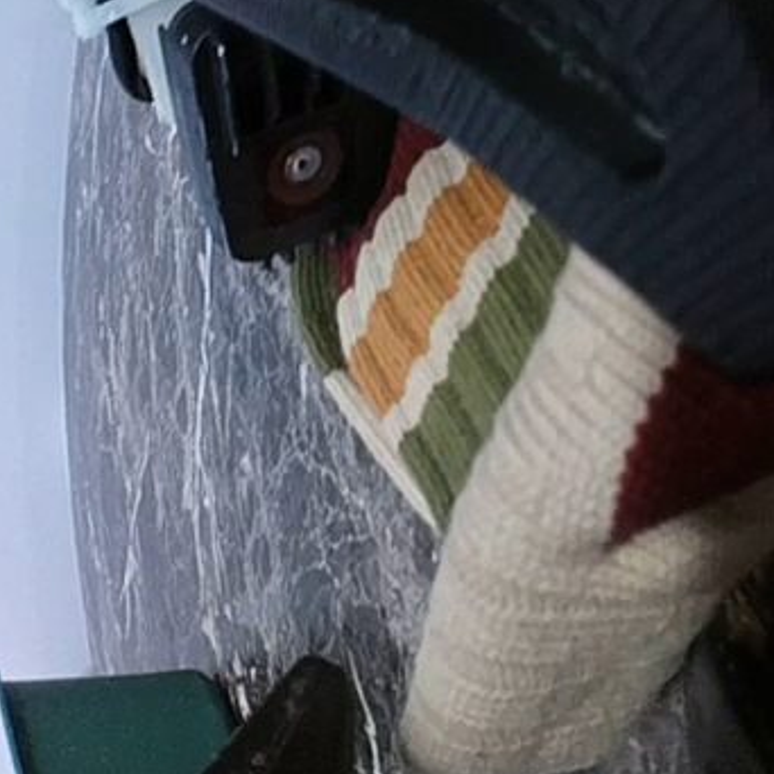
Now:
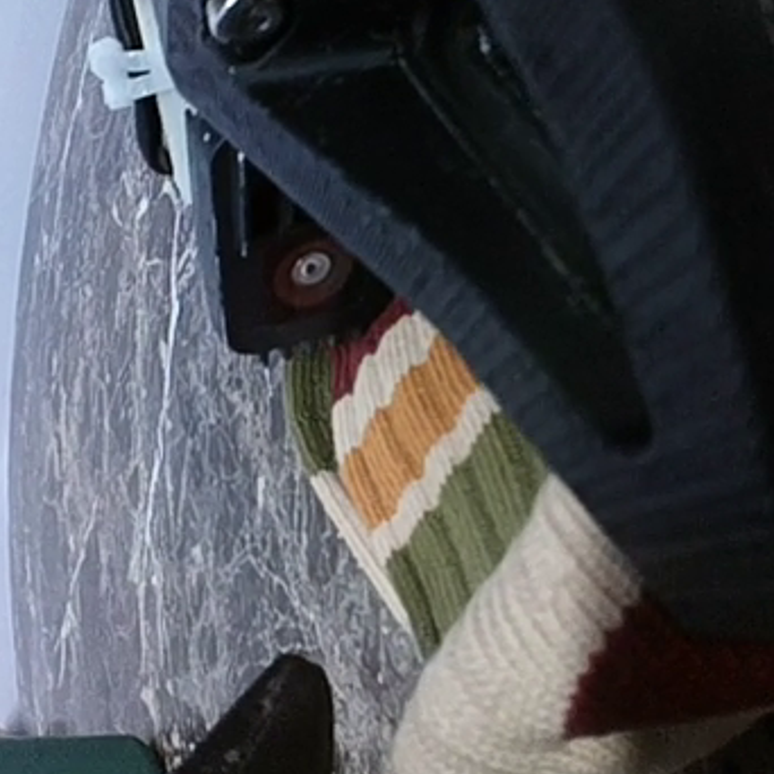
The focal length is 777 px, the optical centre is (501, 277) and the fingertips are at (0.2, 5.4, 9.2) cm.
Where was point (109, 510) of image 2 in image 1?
[161, 440]
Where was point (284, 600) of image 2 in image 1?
[332, 491]
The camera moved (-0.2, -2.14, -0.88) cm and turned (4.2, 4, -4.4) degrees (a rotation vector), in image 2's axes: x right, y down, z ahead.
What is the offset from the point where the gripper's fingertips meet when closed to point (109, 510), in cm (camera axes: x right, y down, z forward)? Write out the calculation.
Same point in image 1: (161, 440)
Lens distortion: too large to triangulate
Estimated depth: about 29.4 cm
Right of the camera: about -16.8 cm
Down from the camera: about 10.0 cm
Offset = (right, down, depth) - fingertips = (-16.8, 10.0, 29.4) - (0.2, 5.4, 9.2) = (-17.0, 4.6, 20.2) cm
Between the fingers? no
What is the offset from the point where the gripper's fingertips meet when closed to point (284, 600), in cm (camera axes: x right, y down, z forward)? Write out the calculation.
Same point in image 1: (332, 491)
Lens distortion: too large to triangulate
Estimated depth: about 18.1 cm
Right of the camera: about -5.5 cm
Down from the camera: about 8.2 cm
Offset = (right, down, depth) - fingertips = (-5.5, 8.2, 18.1) - (0.2, 5.4, 9.2) = (-5.7, 2.8, 8.9) cm
Between the fingers? no
